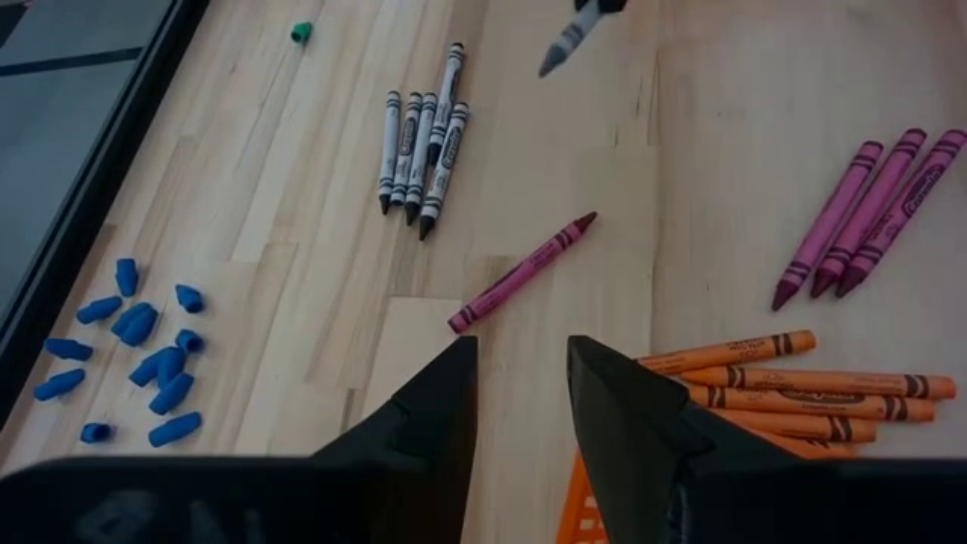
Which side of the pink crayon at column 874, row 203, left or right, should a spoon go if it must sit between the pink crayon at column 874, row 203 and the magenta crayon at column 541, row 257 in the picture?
left
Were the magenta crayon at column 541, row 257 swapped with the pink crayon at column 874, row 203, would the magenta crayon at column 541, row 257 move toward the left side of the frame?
no
